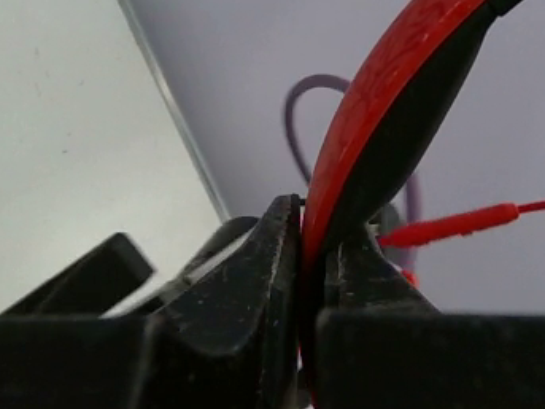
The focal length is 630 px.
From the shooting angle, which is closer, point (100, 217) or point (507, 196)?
point (100, 217)

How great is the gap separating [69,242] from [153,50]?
13.74 inches

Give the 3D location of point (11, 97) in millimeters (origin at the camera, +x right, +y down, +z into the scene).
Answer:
(-254, -105, 633)

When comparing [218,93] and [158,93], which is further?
[218,93]

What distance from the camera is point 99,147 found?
0.715 meters

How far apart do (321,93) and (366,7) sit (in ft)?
0.423

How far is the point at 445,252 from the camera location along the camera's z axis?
83.1 centimetres

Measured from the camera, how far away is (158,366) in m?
0.045

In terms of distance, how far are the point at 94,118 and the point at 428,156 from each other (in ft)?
1.334

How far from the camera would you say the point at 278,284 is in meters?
0.095

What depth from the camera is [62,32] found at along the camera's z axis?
710mm

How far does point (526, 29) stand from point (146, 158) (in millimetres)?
478

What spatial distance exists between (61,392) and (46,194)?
641mm

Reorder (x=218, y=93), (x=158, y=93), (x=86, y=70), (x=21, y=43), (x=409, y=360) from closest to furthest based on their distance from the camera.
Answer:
(x=409, y=360) < (x=21, y=43) < (x=86, y=70) < (x=158, y=93) < (x=218, y=93)

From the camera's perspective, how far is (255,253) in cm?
10.9

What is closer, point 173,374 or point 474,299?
point 173,374

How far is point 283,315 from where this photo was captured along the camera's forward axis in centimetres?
9.2

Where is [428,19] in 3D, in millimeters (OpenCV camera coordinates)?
(26, -31, 99)

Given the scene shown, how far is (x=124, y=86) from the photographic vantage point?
775 mm

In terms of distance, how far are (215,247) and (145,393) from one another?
0.302 m

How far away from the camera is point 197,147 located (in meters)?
0.913

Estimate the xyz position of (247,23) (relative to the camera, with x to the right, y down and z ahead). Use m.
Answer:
(-0.034, -0.242, 0.823)

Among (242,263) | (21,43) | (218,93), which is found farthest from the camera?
(218,93)
